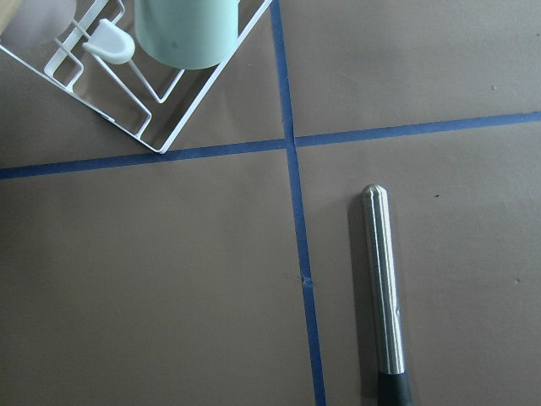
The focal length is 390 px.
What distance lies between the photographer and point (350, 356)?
373 millimetres

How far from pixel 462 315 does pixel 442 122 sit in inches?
7.36

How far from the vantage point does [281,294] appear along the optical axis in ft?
1.221

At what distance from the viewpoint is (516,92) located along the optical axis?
384 millimetres

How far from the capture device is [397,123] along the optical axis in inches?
14.93

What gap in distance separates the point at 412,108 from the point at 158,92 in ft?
0.795

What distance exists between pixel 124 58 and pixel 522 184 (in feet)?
1.217

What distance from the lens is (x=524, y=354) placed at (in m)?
0.379

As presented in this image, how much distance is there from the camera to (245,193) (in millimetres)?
373

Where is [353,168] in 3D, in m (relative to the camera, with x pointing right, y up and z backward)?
(0.079, 0.035, -0.377)

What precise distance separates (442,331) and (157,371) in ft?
0.893

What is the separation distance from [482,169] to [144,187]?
0.324 m

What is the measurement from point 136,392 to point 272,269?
170 mm

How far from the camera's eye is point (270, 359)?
0.371m

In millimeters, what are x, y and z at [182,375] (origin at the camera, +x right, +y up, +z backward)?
(-83, -160, -367)

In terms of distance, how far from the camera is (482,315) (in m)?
0.378

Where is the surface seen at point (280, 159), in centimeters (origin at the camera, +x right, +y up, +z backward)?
(0.9, 4.4, -37.5)

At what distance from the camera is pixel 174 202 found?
370 mm
